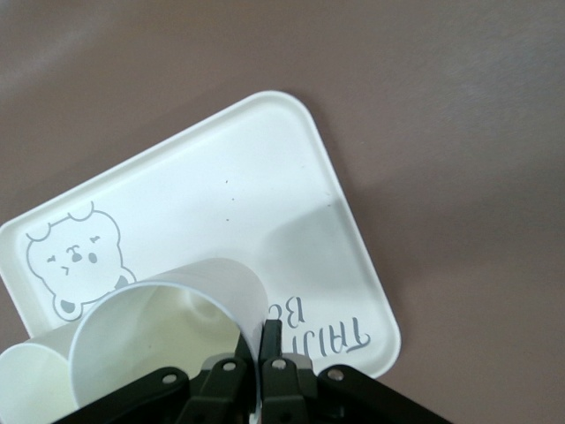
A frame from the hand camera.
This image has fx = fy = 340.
pixel of the tray: (221, 194)
depth at pixel (161, 130): 27.2 cm.
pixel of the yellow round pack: Not found.
